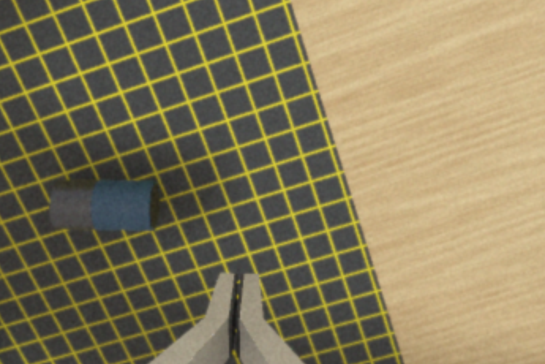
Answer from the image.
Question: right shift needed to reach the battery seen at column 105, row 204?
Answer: No.

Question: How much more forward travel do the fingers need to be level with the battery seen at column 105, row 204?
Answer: Roughly 3.8 in.

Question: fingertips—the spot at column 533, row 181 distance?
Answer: Roughly 7.6 in.

